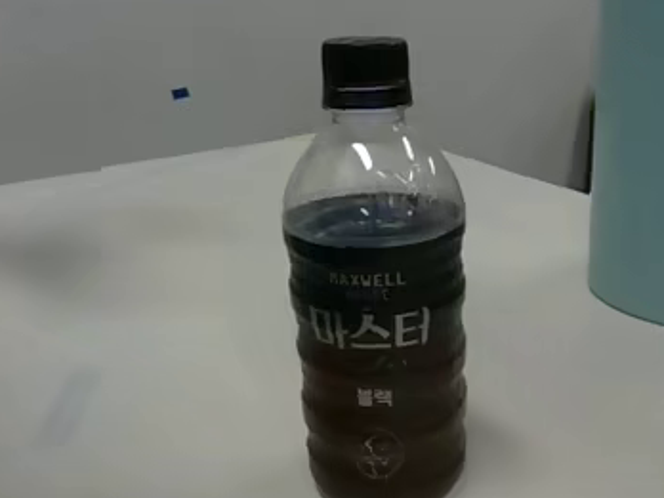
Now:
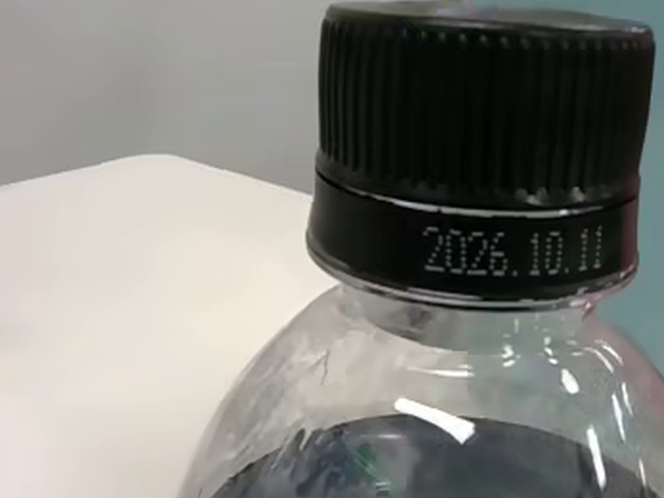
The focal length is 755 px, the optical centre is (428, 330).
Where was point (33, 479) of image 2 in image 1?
[266, 313]
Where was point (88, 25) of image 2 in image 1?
[313, 27]
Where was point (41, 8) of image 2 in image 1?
[277, 11]
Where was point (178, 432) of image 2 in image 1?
hidden
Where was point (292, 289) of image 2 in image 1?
hidden
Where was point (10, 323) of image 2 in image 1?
[250, 229]
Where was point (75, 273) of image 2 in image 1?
hidden
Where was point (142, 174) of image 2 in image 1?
hidden
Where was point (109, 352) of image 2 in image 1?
hidden
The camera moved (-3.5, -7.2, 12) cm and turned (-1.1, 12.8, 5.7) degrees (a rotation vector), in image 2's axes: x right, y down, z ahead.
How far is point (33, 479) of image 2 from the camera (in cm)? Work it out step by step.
Same point in image 1: (266, 313)
Lens distortion: small
Without the rotation = (266, 313) rotated by (1.1, -12.8, -5.7) degrees = (76, 323)
Parallax in y = 323 − 479 = -156 px
Pixels from centre = 323 − 330 = -7 px
Depth = (focal length × move down − pixels from centre × move ahead) / parallax = (755 × (-7.2) − (-7) × 12) / (-156) = (-5436 − (-84)) / (-156) = -5352 / (-156) = 34.3 cm
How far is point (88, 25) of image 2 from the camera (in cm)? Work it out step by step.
Same point in image 1: (313, 27)
Lens distortion: small
Without the rotation = (313, 27) rotated by (1.1, -12.8, -5.7) degrees = (96, 12)
Parallax in y = 12 − 25 = -13 px
Pixels from centre = 12 − 330 = -318 px
Depth = (focal length × move down − pixels from centre × move ahead) / parallax = (755 × (-7.2) − (-318) × 12) / (-13) = (-5436 − (-3816)) / (-13) = -1620 / (-13) = 124.6 cm
